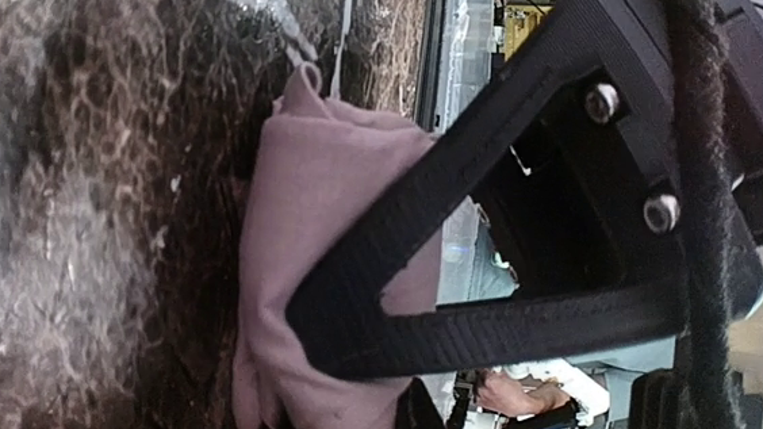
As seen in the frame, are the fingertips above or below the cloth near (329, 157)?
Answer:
below
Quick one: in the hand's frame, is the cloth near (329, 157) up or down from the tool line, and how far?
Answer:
0.054 m up
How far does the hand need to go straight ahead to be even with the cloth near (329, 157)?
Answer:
about 0.010 m
